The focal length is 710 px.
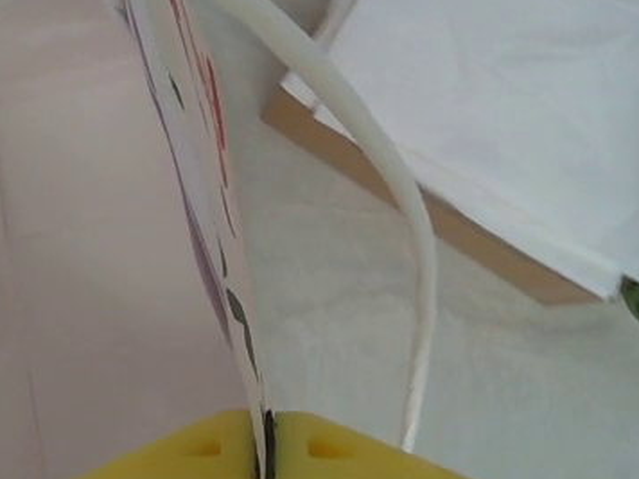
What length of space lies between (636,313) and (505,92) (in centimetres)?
15.5

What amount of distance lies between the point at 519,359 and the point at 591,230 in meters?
0.09

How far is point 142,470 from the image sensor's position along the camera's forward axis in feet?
0.24

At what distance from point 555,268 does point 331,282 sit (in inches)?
4.67

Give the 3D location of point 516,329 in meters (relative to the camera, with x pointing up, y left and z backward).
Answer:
(-0.052, -0.114, -0.428)

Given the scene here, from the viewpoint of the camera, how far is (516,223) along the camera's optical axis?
1.213ft

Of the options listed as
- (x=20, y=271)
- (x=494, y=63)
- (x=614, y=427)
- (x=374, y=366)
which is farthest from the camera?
(x=614, y=427)

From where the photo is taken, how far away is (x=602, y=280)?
377 mm

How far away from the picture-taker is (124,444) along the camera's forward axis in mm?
341

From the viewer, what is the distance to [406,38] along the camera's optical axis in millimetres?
364

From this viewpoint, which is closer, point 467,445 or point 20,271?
point 20,271

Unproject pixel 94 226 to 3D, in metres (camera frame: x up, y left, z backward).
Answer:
(0.006, 0.114, -0.348)

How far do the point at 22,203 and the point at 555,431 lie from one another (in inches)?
12.68

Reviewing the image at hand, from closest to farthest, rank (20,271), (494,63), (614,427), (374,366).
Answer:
(20,271)
(494,63)
(374,366)
(614,427)

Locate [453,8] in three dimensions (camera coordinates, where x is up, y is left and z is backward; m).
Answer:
(0.123, -0.071, -0.373)

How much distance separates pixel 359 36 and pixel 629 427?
0.28 meters

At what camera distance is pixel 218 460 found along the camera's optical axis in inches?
3.05

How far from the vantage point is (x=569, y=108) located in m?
0.38

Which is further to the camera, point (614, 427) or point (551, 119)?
point (614, 427)

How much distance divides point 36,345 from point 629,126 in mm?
327

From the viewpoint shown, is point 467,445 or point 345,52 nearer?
point 345,52

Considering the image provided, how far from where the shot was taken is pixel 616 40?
1.281ft

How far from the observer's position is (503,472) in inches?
16.36
